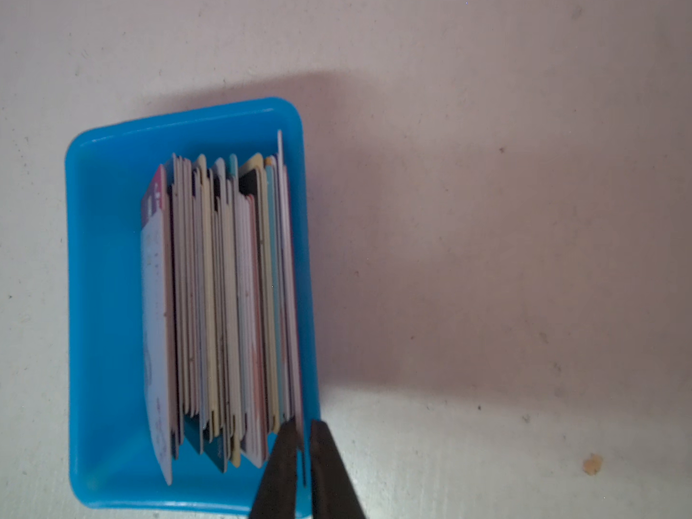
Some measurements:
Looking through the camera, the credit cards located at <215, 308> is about 4 inches away.
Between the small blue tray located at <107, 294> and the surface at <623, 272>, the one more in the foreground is the small blue tray located at <107, 294>.
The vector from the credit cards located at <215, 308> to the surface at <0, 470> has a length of 7 inches.
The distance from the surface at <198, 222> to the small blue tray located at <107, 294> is 2 inches.
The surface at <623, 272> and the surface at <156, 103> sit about 9 inches from each other.
